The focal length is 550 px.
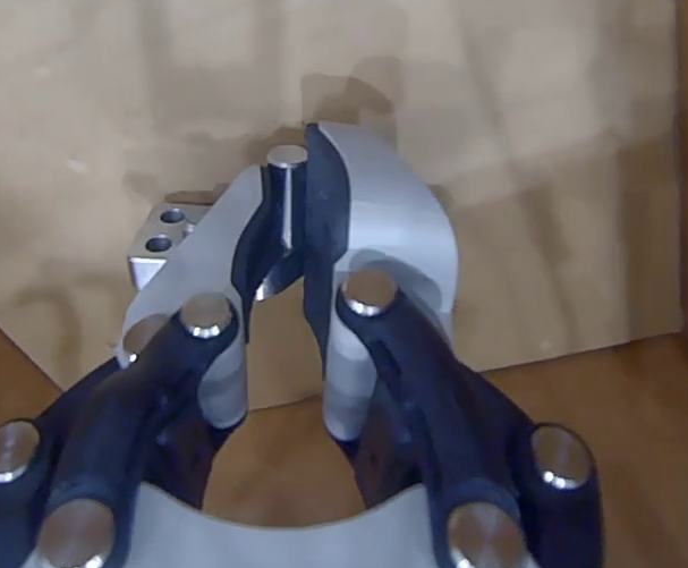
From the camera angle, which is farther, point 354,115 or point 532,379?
point 532,379

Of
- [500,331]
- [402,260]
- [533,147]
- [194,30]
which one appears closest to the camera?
[402,260]

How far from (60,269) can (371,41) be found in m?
0.118

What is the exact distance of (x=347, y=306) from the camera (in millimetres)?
79

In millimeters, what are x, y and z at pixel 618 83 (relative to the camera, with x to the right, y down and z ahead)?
(64, -46, 123)

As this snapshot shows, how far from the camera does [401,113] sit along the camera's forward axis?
12.7 centimetres

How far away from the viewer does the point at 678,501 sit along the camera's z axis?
0.156m

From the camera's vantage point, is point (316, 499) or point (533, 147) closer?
point (533, 147)

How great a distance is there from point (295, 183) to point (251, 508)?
12.5 cm

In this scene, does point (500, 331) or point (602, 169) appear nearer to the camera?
point (602, 169)

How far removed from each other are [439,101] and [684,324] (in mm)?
114

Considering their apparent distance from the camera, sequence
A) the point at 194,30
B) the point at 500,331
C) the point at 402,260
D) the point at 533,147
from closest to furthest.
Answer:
the point at 402,260 < the point at 194,30 < the point at 533,147 < the point at 500,331

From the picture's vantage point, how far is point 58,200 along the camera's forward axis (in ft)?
0.474

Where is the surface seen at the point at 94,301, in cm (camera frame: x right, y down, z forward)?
(-8.2, 0.6, 17.3)

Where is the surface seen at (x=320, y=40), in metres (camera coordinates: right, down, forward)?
(-0.006, -0.053, 0.113)

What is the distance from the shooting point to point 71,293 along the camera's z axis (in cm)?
17.1

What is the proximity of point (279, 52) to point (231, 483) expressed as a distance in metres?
0.148

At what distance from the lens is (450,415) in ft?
0.248

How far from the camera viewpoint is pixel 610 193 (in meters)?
0.145

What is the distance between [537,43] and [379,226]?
0.209ft

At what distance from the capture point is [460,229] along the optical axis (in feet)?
0.500

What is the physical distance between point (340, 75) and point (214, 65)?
29 mm

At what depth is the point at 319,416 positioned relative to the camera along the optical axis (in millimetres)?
205
